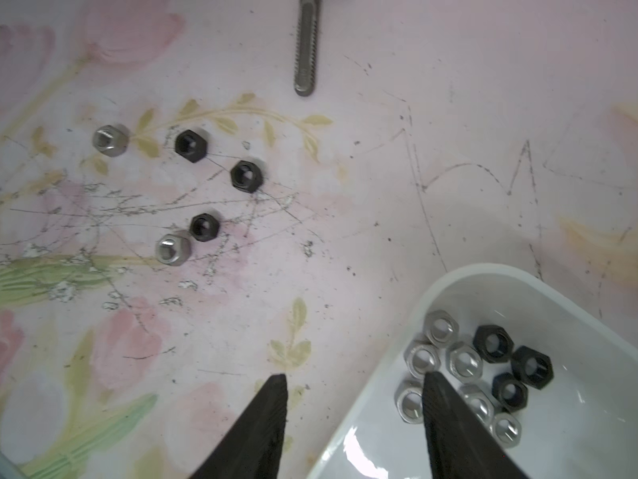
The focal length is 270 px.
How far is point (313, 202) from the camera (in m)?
0.236
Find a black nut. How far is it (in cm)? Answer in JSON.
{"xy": [532, 365], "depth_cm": 20.1}
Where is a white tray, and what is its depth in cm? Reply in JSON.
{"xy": [609, 423], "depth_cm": 19.7}
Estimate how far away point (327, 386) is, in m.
0.214
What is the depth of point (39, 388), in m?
0.229
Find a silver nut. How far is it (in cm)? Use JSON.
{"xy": [109, 138], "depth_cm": 25.5}
